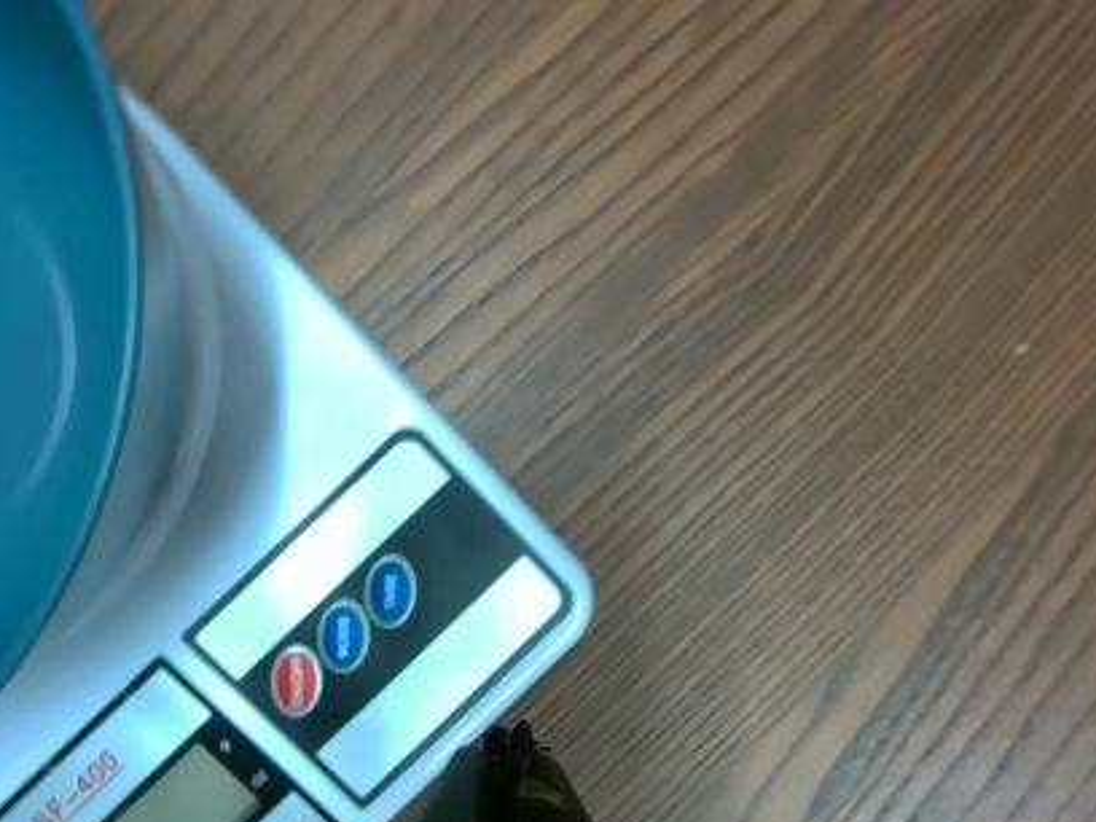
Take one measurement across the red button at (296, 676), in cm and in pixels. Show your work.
True size ≈ 1.6 cm
Edges: (296, 646), (296, 715)
Size in the image = 715 - 646 = 69 px
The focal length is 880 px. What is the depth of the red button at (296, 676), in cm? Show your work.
Distance from the camera = focal length · true size / size in the image = 880 · 1.6 / 69 = 20.4 cm
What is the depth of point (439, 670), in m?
0.20
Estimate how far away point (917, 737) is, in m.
0.22
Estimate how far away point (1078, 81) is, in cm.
21.9
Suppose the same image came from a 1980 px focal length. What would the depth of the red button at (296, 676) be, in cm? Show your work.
Distance from the camera = focal length · true size / size in the image = 1980 · 1.6 / 69 = 45.9 cm
